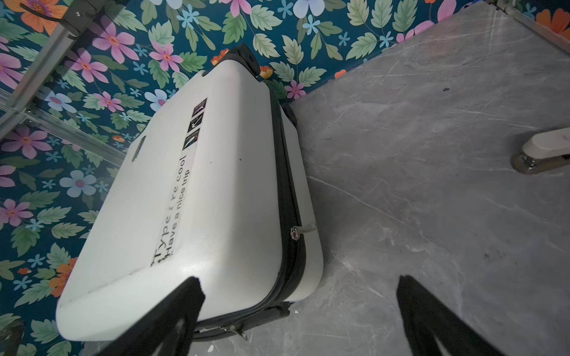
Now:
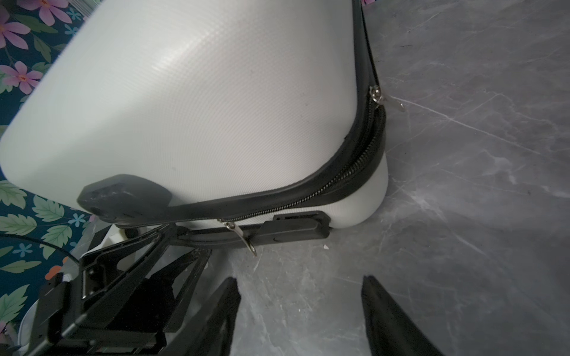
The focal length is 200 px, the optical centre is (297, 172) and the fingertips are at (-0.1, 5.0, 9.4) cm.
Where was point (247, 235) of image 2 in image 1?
[239, 326]
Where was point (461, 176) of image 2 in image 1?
[367, 243]
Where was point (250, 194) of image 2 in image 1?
[234, 312]
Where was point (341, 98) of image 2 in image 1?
[272, 258]
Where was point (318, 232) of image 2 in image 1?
[281, 316]
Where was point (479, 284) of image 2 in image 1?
[382, 318]
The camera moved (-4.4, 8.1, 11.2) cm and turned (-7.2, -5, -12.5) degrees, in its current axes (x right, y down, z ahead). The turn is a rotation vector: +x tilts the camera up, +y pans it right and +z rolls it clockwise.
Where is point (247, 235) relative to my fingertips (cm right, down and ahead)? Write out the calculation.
Match in image 1: (239, 326)
Lens distortion: small, but non-square pixels can throw off triangulation
Depth ≈ 16.7 cm
Right of the camera ≈ -4.2 cm
Down from the camera ≈ 5.0 cm
Offset = (right, down, depth) − fingertips = (-4.2, 5.0, 16.7) − (-0.1, 5.0, 9.4) = (-4.1, 0.0, 7.3) cm
Between the fingers? no
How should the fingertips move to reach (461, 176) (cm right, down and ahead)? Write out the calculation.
Match in image 1: (367, 243)
Lens distortion: small
Corrected for the turn = (367, 243) rotated by (7.2, 5, 12.5) degrees = (369, 233)
Disparity in x = 369 − 461 = -92 px
Pixels from centre = 369 − 297 = 72 px
Depth = (focal length × move right − pixels from centre × move ahead) / disparity = (200 × (-4.4) − 72 × 11.2) / (-92) = (-880 − 806.4) / (-92) = -1686.4 / (-92) = 18.3 cm
Right of the camera = (x − centre x) × depth / focal length = (461 − 297) × 18.3 / 200 = 15.0 cm
Down from the camera = (y − centre y) × depth / focal length = (176 − 172) × 18.3 / 200 = 0.4 cm
Offset = (right, down, depth) − fingertips = (15.0, 0.4, 18.3) − (-0.1, 5.0, 9.4) = (15.1, -4.6, 8.9) cm
Between the fingers? no
